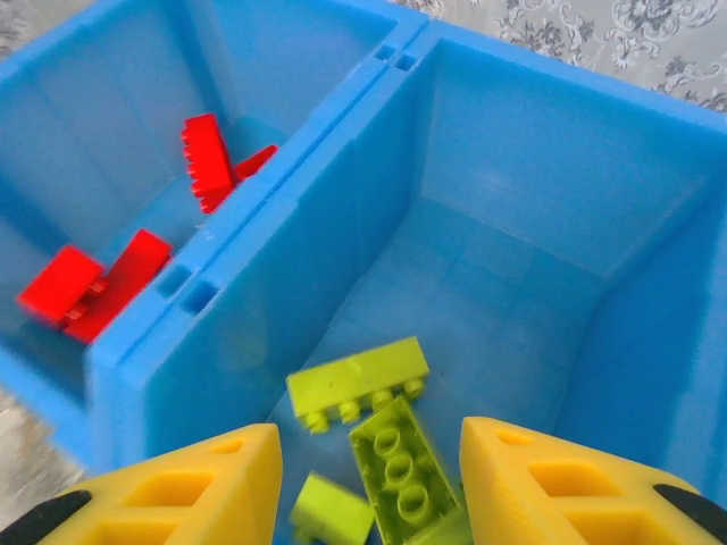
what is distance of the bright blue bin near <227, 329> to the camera 0.152 m
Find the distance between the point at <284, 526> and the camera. 0.202 m
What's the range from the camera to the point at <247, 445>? 0.078 m
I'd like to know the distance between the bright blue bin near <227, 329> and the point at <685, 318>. 0.153 m
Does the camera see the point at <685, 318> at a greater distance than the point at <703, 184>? no
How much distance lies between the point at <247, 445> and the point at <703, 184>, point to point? 0.206 m
